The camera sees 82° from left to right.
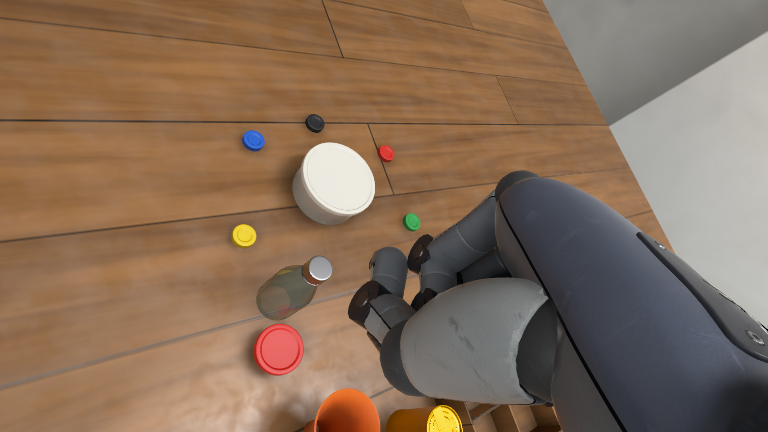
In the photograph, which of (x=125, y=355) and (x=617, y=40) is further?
(x=617, y=40)

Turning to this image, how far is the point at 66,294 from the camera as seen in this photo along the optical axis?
448mm

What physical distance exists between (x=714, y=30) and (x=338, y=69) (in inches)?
76.59

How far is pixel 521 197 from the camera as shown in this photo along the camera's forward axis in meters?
0.12

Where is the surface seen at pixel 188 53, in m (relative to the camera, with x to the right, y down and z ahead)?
(-0.284, -0.236, 0.639)

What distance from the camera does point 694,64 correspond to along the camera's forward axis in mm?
1969

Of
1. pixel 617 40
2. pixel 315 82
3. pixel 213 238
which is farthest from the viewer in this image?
pixel 617 40

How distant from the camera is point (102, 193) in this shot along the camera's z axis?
0.50 metres

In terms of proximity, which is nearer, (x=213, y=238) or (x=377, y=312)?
(x=377, y=312)

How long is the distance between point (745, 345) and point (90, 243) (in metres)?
0.55

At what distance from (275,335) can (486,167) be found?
1.881 ft

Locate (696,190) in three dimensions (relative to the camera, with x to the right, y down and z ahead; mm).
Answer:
(1072, -87, 1510)

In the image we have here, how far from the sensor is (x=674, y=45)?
202.1 cm

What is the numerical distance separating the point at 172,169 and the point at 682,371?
58.8cm

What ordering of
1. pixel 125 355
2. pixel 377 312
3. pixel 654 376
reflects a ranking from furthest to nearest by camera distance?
1. pixel 125 355
2. pixel 377 312
3. pixel 654 376

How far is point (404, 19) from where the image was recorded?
96.7cm

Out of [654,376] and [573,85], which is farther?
[573,85]

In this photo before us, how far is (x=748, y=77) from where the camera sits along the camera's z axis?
4.479 ft

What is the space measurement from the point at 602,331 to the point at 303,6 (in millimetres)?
856

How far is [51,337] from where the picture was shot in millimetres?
428

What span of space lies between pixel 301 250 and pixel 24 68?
0.39m

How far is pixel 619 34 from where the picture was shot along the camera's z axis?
2199 millimetres

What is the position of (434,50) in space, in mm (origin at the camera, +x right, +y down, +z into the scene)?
(113, -369, 982)
